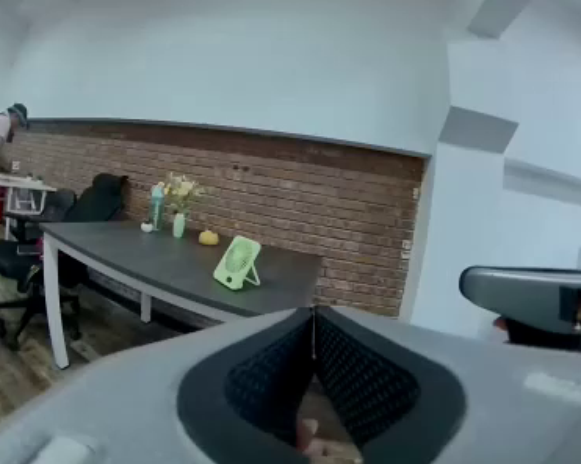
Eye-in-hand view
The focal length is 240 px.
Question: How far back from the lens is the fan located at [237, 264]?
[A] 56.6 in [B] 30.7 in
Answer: [B]

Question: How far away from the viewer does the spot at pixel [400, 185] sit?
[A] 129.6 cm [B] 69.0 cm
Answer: [A]

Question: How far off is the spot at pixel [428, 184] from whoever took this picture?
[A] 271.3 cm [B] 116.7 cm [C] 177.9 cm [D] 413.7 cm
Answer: [B]

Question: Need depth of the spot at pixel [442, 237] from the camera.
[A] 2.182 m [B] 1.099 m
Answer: [B]

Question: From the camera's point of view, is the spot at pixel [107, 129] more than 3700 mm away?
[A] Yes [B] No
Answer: [B]

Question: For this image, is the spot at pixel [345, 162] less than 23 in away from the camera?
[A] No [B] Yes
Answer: [A]

